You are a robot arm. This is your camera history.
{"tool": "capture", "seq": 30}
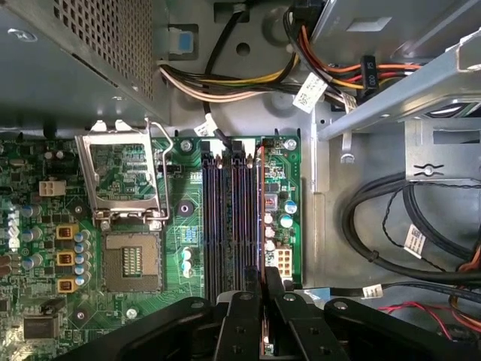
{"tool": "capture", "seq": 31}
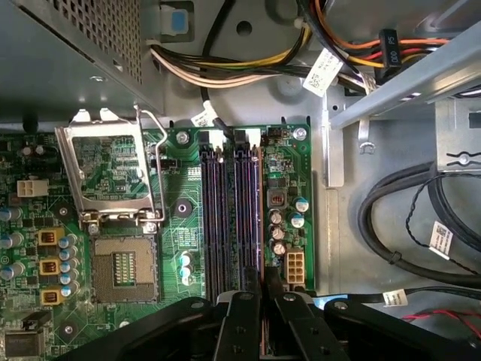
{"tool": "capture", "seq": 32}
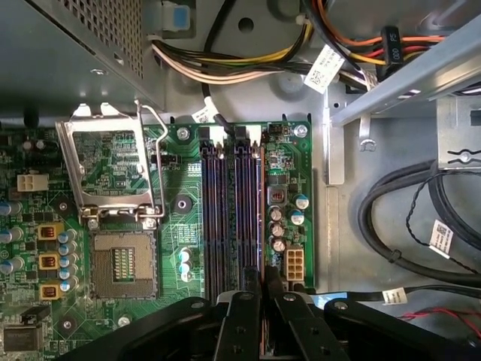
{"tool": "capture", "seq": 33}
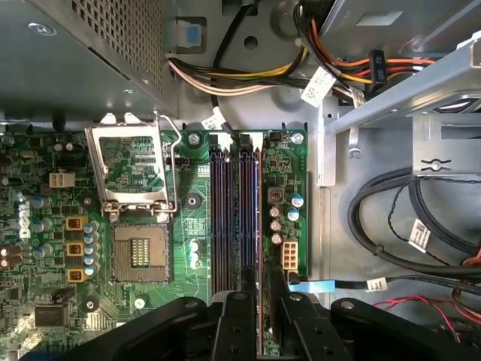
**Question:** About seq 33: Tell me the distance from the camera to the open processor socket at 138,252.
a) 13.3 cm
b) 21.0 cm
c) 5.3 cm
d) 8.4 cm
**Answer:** b

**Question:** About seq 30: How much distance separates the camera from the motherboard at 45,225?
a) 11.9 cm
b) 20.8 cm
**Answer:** b

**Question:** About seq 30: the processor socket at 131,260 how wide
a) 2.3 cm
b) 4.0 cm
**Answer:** b

